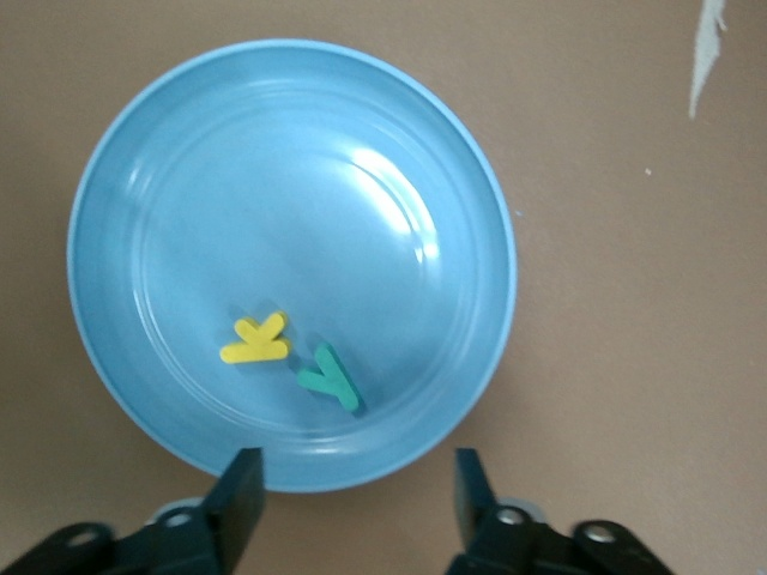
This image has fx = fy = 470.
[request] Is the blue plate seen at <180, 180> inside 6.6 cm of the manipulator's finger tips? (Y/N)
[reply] N.
